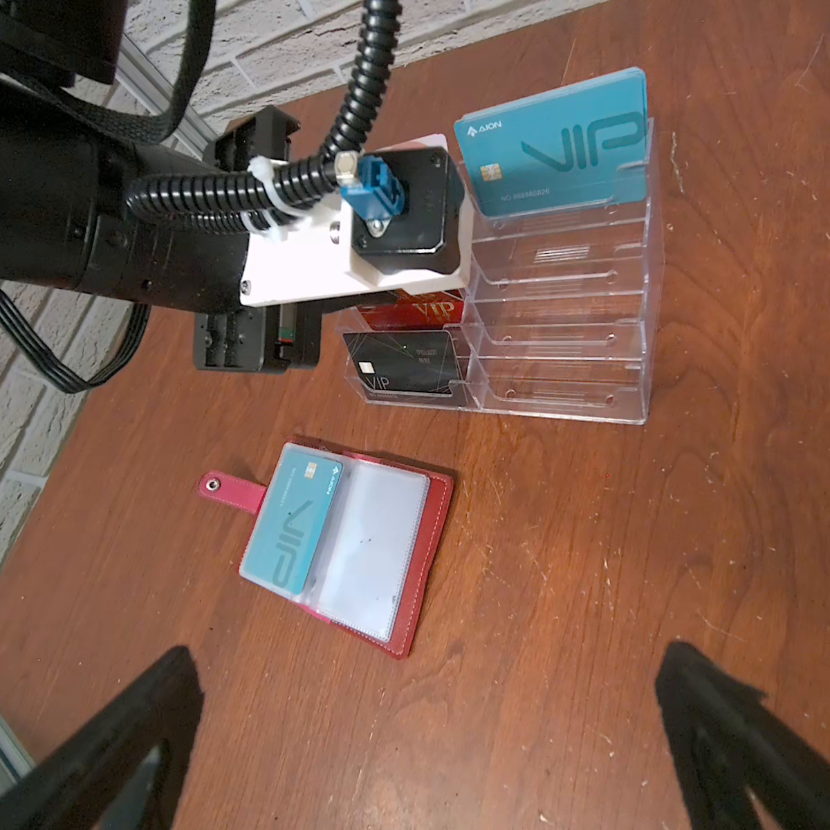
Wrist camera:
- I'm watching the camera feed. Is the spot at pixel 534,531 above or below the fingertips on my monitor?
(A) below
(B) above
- B
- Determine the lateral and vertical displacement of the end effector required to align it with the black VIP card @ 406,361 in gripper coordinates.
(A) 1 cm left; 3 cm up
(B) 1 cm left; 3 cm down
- B
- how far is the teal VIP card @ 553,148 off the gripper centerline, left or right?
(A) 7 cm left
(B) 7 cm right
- B
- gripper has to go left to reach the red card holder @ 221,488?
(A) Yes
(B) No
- A
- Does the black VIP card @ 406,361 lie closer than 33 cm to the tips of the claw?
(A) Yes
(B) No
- A
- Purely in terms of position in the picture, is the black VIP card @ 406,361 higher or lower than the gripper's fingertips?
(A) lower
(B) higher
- B
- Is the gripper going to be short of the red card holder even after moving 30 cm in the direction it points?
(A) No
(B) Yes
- A
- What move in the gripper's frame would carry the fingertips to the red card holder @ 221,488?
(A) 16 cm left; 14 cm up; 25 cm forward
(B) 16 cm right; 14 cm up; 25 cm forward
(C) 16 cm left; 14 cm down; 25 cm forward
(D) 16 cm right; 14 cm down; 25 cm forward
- C
